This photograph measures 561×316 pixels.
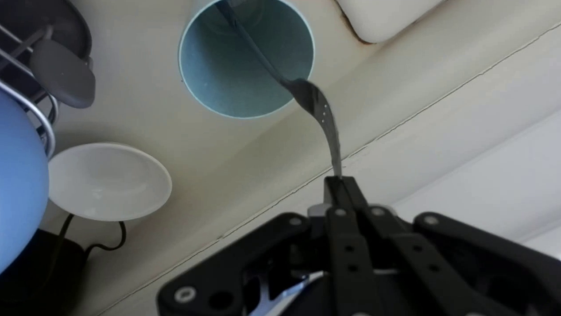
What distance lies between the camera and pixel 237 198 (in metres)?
0.391

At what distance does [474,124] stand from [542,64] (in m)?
0.075

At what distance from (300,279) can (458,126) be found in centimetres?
24.9

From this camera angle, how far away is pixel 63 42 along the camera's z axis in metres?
0.276

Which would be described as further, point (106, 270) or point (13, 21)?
point (106, 270)

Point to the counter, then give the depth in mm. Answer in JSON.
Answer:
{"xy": [138, 77], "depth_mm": 330}

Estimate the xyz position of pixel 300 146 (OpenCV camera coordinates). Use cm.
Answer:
(2.3, -1.3, 36.9)

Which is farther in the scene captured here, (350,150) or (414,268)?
(350,150)

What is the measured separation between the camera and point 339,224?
11.6 centimetres

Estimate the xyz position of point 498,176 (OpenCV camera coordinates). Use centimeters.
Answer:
(17.4, 1.5, 25.9)

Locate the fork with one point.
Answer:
(305, 90)

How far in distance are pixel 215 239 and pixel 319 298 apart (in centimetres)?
34.2

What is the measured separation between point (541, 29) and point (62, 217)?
0.606 meters

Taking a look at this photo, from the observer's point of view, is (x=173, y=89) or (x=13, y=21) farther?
(x=173, y=89)

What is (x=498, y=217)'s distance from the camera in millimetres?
242

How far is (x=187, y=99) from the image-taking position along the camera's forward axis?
1.172 ft

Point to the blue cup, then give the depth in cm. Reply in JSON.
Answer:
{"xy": [227, 77], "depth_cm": 26.5}

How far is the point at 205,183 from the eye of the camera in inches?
17.02

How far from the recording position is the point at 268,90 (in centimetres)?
25.0

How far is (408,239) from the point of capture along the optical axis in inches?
3.99
